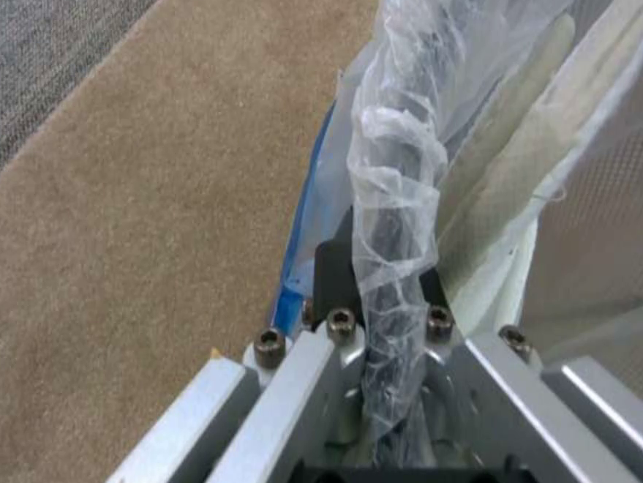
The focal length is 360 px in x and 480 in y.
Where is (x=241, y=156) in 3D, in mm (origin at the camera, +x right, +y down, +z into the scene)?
(-88, -71, 397)

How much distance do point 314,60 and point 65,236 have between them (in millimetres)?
308

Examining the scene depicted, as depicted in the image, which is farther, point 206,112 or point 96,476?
point 206,112

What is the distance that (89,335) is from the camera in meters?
0.321

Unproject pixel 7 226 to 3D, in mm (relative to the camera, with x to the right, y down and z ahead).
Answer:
(-290, -10, 336)

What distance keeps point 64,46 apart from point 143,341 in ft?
0.907

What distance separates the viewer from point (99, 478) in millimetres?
297

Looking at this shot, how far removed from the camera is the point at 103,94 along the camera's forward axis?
1.280 feet

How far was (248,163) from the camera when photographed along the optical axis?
0.396 meters

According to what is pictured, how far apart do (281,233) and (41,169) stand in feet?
0.788

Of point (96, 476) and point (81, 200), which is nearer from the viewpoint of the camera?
point (96, 476)

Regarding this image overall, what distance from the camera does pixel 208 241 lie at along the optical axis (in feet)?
1.194

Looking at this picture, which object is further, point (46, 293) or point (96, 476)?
point (46, 293)

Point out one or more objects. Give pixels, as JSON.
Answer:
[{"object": "liner", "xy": [396, 162]}]

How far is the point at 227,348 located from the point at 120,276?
4.42 inches

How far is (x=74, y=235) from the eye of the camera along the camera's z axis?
1.126 ft

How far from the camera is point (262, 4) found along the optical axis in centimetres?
46.4

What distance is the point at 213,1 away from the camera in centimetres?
45.2
